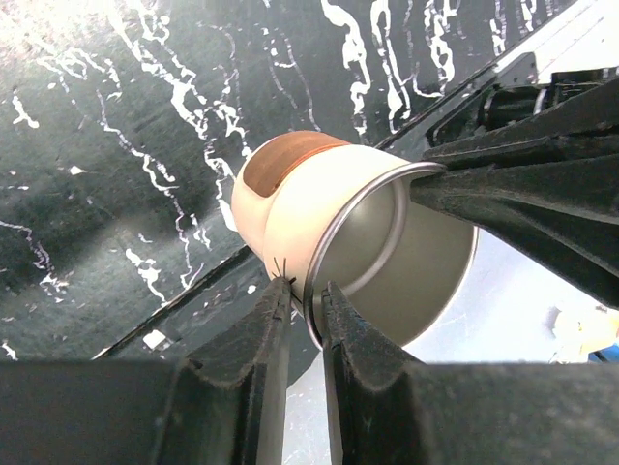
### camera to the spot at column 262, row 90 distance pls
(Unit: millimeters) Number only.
282

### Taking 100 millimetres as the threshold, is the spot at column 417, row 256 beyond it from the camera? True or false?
true

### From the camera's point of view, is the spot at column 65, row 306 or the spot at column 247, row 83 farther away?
spot at column 247, row 83

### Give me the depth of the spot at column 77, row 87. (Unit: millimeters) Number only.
217

